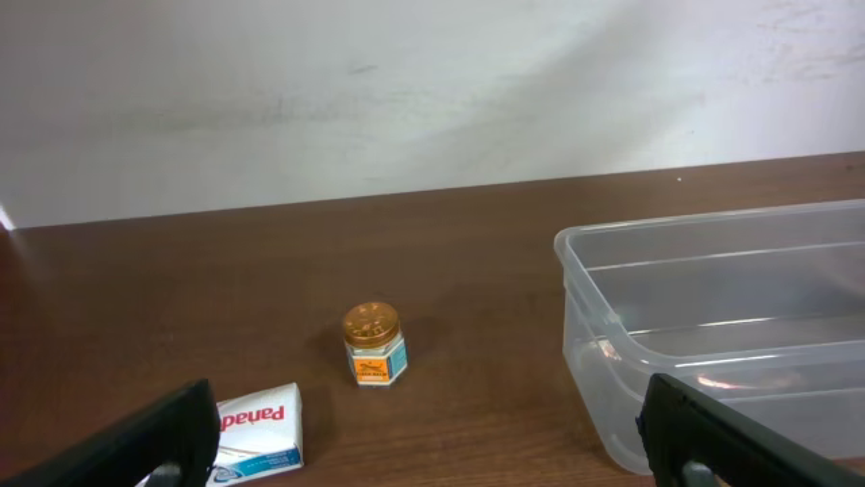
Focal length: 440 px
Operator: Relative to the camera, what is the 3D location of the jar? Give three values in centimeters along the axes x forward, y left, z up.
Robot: (29.9, 4.3, -5.3)
